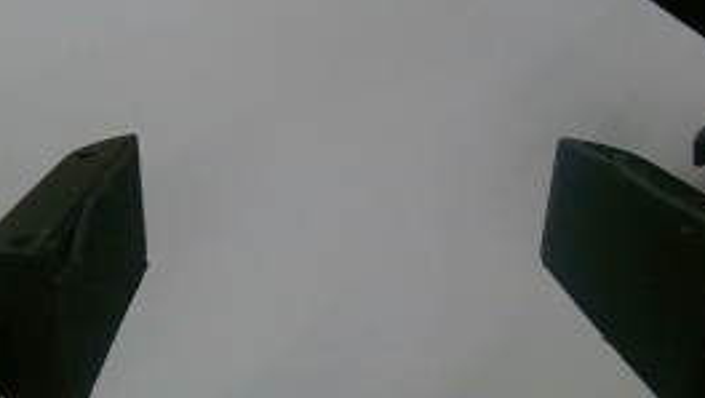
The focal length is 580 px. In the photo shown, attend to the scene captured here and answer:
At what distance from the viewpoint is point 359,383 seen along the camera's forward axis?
0.788 feet

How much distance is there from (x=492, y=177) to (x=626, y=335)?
24.1cm

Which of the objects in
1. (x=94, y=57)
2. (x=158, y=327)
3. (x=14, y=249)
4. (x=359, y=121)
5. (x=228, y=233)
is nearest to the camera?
(x=14, y=249)

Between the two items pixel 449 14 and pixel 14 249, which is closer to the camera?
pixel 14 249

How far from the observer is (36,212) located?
7.0cm

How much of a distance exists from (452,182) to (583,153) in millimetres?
215

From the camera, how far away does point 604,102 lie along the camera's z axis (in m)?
0.40

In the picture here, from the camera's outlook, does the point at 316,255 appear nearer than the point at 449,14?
Yes

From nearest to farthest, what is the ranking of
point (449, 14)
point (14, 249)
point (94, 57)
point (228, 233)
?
point (14, 249)
point (228, 233)
point (94, 57)
point (449, 14)

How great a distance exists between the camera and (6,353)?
6.6 centimetres

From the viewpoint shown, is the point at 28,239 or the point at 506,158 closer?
the point at 28,239

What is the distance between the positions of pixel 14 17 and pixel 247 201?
0.15 metres

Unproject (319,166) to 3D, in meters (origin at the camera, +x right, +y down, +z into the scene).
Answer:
(-0.017, -0.016, 0.288)

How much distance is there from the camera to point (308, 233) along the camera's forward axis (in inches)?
10.49

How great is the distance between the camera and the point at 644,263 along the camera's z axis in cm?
8.7

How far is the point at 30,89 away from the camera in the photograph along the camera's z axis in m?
0.25

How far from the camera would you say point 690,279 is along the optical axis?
7.9cm

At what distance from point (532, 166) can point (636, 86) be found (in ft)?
0.43

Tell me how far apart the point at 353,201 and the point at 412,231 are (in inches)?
1.26

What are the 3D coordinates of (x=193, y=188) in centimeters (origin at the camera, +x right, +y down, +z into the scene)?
(-7.2, -0.5, 25.8)

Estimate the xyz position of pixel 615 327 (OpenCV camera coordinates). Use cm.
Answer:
(3.9, 1.9, 9.2)

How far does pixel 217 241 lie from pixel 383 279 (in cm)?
7.7

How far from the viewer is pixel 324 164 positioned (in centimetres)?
29.0
